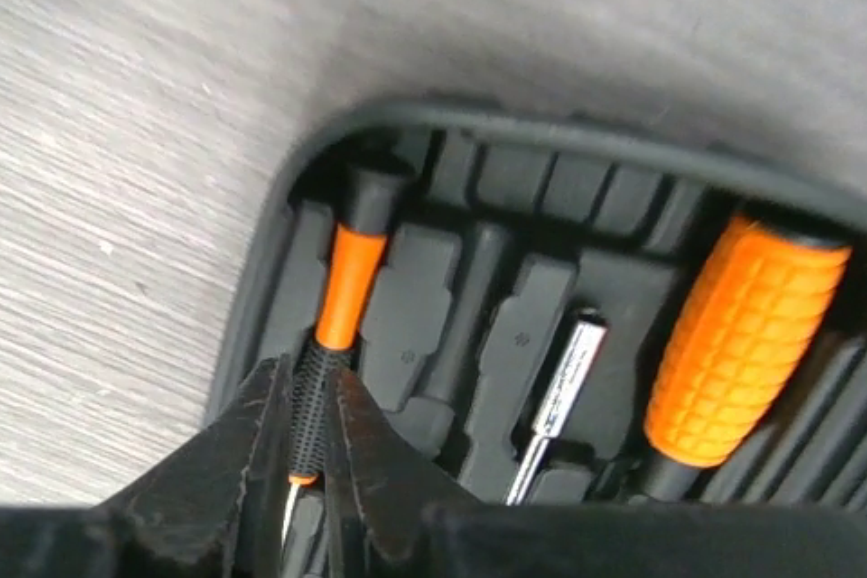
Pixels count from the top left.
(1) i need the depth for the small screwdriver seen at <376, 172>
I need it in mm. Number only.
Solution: 170
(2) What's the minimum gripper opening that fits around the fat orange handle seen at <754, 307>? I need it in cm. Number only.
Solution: 2.6
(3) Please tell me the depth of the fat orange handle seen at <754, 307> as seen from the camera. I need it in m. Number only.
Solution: 0.169
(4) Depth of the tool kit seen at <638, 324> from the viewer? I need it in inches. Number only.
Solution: 7.6
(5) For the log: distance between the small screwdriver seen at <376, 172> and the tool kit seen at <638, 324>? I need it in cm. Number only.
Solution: 7.8
